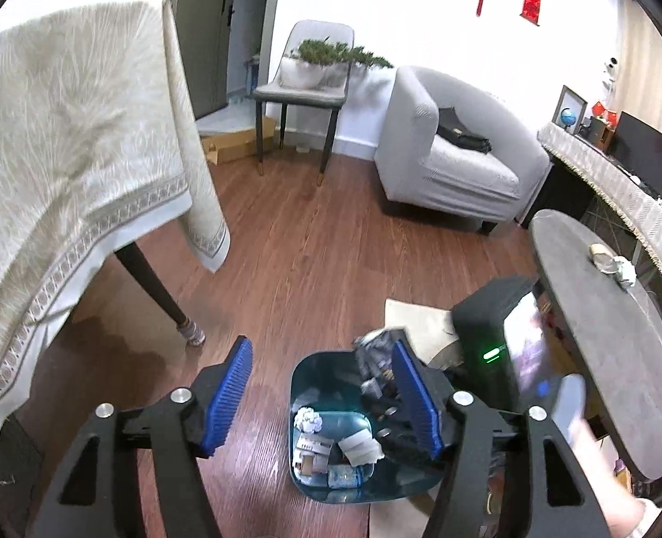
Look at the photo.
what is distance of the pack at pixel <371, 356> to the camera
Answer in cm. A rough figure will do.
About 23cm
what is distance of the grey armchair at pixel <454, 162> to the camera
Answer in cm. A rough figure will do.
About 93cm
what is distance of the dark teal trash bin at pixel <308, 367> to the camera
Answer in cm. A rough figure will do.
About 39cm
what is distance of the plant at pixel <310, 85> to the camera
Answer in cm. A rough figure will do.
About 107cm
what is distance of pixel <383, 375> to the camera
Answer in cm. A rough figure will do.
About 22cm
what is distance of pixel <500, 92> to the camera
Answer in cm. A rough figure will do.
About 115cm
